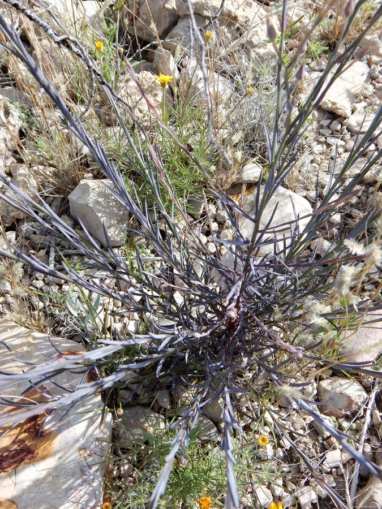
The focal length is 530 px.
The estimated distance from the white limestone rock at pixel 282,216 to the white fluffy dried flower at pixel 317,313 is 22 centimetres.
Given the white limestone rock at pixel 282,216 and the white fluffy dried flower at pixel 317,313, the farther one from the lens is the white limestone rock.
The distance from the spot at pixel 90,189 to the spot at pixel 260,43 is 30 centimetres.
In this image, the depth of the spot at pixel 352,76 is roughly 68 centimetres.
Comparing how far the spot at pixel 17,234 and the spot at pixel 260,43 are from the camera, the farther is the spot at pixel 260,43.
